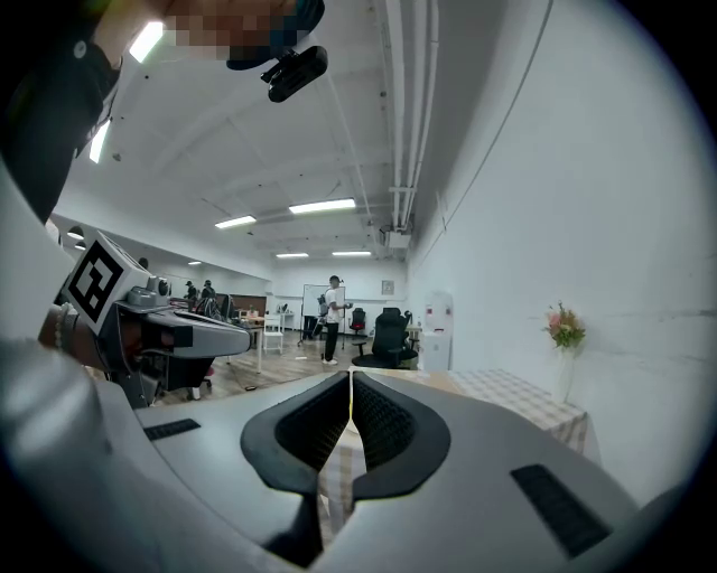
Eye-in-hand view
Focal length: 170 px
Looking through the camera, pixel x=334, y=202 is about 2.6 m away.
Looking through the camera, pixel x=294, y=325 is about 4.9 m away.
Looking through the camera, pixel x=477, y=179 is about 1.0 m away.
